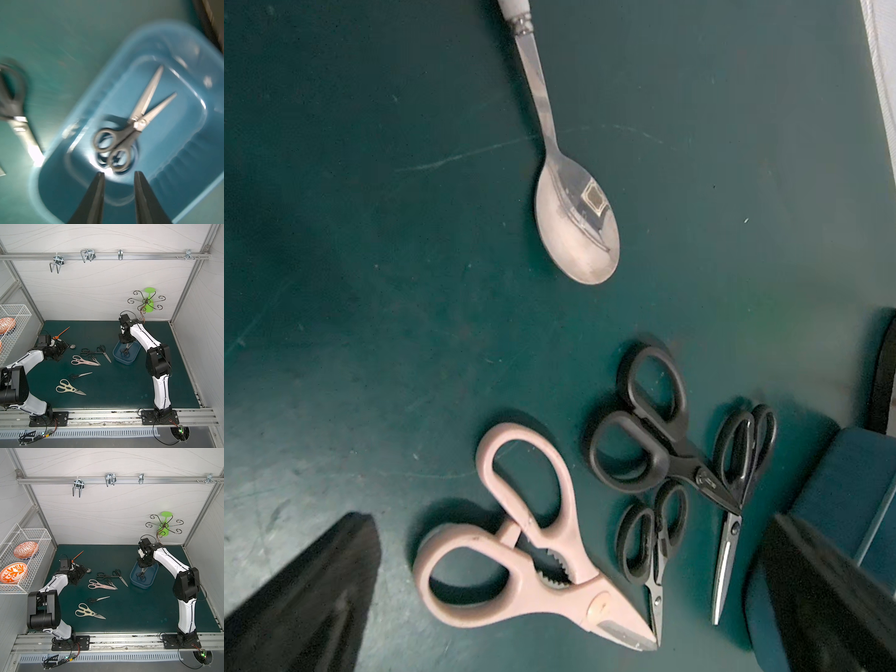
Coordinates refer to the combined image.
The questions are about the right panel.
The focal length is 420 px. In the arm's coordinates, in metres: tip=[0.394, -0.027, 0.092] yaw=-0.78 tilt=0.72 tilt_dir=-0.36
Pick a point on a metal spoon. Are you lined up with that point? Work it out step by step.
Metal spoon: at (572, 215)
Spot straight below the gripper: (439, 414)
Gap right in the image ≈ 0.053 m
Gap up in the image ≈ 0.069 m
Image right, in the arm's axes = (cos(yaw), sin(yaw)) = (cos(-0.78), sin(-0.78)) = (0.711, -0.703)
Image up, in the arm's axes = (-sin(yaw), cos(yaw)) = (0.703, 0.711)
Move = gap right × image right + gap up × image up = 0.053 × (0.711, -0.703) + 0.069 × (0.703, 0.711) = (0.086, 0.012) m
New position = tip + move = (0.394, -0.027) + (0.086, 0.012) = (0.480, -0.015) m
Length of the move = √(0.086² + 0.012²) = 0.087 m
Lined up (within 0.02 m)? 0.087 ≥ 0.02, so no
